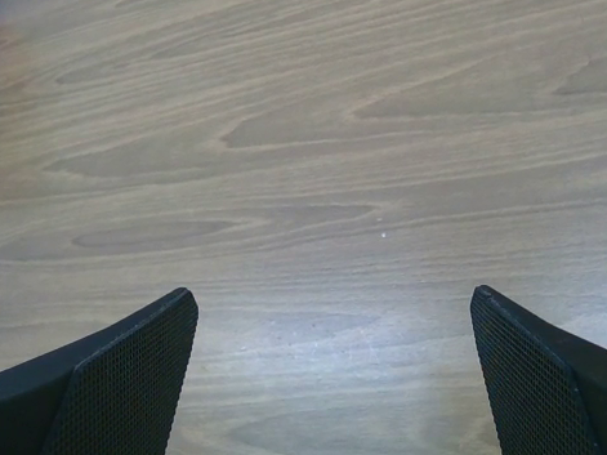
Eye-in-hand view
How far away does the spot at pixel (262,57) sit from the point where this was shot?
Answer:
40.9 cm.
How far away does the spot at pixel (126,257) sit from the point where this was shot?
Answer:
40.9 cm.
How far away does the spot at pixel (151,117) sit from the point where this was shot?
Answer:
44.2 cm.
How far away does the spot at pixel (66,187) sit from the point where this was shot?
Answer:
46.1 cm.
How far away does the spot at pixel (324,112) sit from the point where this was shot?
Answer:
36.9 cm.
